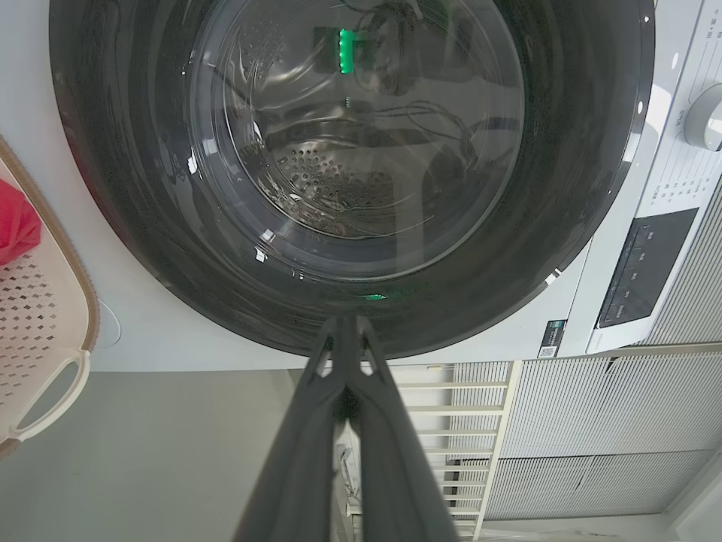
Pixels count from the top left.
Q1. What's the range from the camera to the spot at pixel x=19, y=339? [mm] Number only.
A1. 412

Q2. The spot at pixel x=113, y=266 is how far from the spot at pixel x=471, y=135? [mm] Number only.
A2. 411

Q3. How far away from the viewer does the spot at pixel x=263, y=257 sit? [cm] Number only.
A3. 42.1

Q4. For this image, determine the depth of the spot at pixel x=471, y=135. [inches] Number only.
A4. 13.7

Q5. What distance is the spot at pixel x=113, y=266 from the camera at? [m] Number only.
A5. 0.409

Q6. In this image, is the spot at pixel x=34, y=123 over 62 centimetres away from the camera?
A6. no

